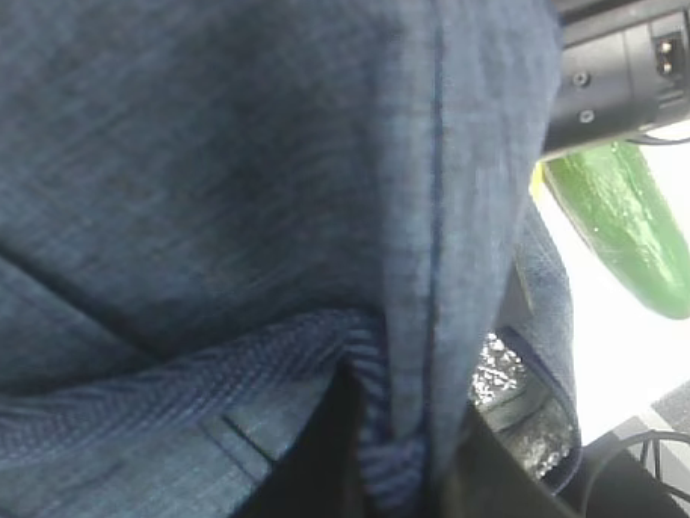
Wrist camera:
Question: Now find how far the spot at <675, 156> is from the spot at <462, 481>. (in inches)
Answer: 13.1 inches

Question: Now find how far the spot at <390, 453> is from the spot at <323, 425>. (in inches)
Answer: 0.5 inches

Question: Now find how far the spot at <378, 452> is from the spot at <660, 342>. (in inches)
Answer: 12.9 inches

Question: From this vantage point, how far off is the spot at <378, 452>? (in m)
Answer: 0.091 metres

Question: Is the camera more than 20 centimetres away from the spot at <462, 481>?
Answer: no

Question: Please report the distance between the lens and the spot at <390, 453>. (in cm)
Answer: 9.0 centimetres

